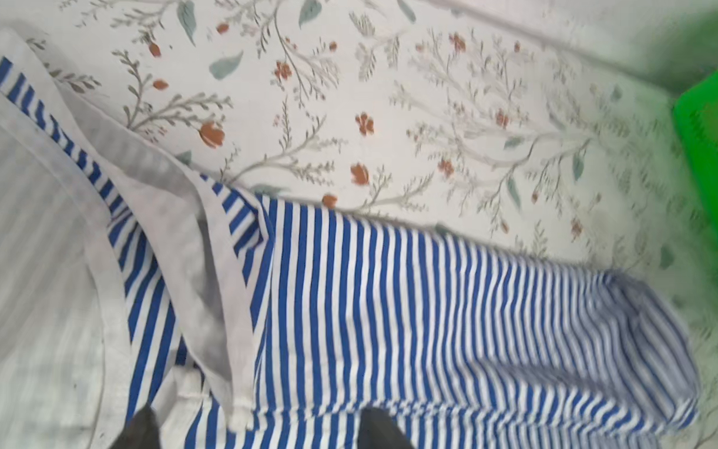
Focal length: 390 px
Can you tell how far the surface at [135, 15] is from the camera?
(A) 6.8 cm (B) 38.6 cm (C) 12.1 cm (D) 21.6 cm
D
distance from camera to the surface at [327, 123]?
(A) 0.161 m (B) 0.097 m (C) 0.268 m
C
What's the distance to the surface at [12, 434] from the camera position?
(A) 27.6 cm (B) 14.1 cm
B
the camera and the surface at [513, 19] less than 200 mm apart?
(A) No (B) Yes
A
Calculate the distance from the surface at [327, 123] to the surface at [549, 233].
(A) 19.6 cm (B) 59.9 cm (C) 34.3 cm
A
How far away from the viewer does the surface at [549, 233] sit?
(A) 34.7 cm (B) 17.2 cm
A
